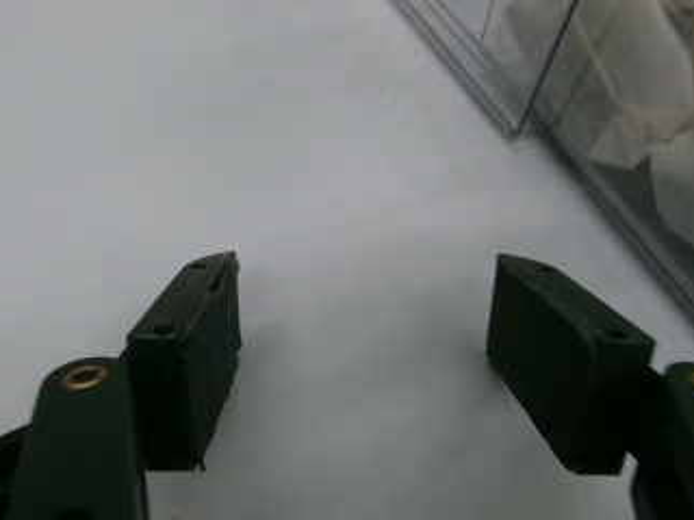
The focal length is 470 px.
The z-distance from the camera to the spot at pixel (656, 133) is 0.11 metres.
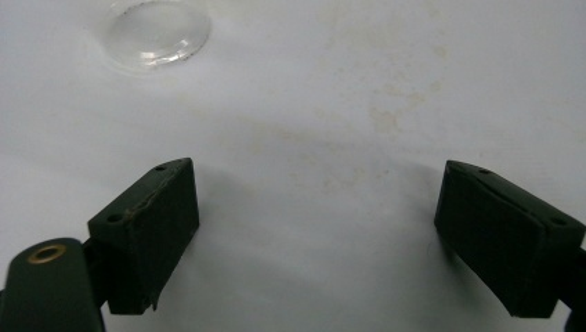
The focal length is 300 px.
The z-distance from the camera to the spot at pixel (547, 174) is 0.11 metres.
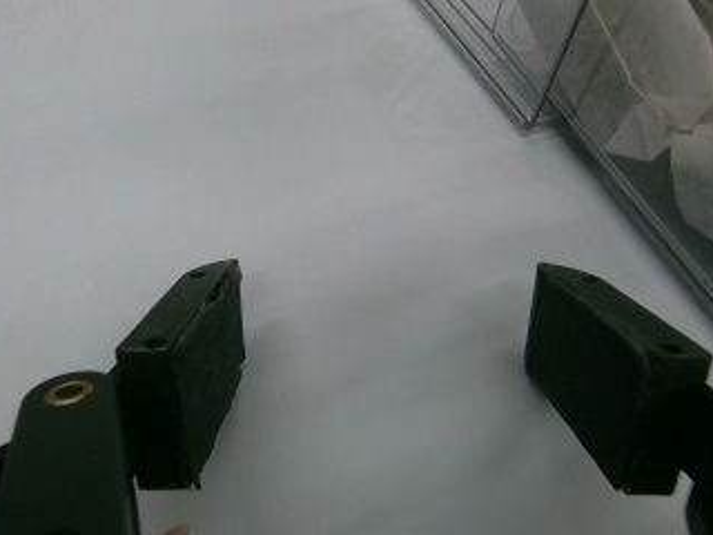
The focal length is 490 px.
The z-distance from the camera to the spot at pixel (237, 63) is 0.16 metres.
